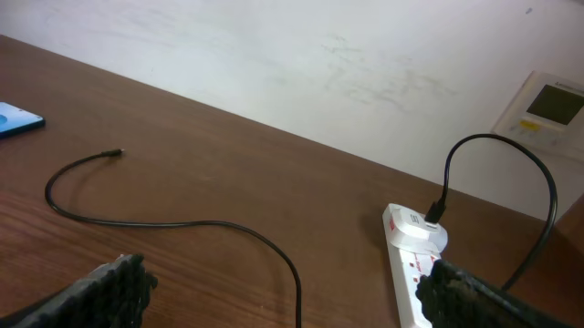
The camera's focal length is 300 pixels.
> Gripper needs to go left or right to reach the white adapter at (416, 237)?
right
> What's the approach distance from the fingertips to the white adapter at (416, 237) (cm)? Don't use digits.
twenty-one centimetres
